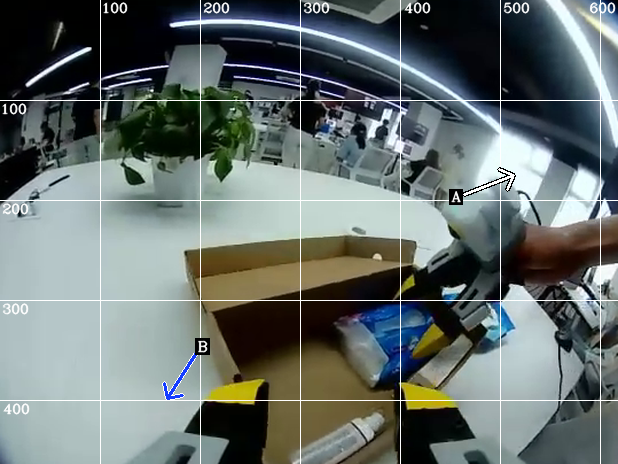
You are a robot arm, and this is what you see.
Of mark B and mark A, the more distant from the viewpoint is mark A.
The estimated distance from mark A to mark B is 5416 millimeters.
